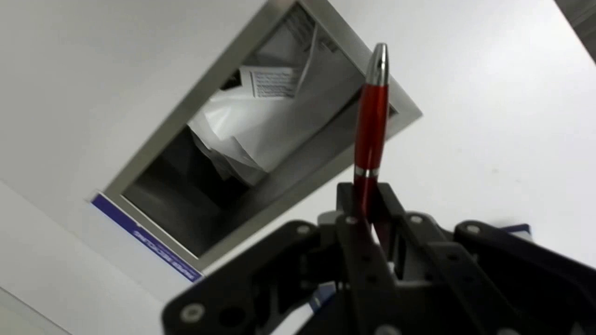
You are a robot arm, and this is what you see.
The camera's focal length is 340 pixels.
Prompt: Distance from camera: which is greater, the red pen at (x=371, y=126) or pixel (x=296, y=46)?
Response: Pixel (x=296, y=46)

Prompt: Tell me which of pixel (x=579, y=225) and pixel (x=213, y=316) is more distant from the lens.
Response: Pixel (x=579, y=225)

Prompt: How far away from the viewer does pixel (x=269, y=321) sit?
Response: 10.2 centimetres

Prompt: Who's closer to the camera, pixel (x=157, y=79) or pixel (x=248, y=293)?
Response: Pixel (x=248, y=293)

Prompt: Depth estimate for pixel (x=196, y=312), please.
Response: 8.4 centimetres

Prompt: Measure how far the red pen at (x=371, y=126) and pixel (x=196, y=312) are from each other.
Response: 9.7 centimetres

